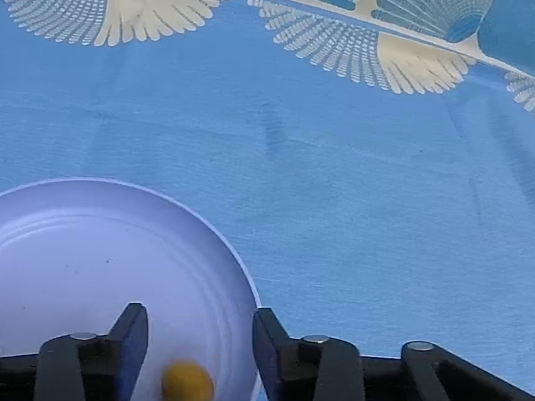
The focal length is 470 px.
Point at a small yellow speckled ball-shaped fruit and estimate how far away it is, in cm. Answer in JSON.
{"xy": [189, 391], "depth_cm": 21.5}
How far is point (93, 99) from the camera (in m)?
0.388
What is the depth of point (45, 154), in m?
0.342
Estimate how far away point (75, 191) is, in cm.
29.0
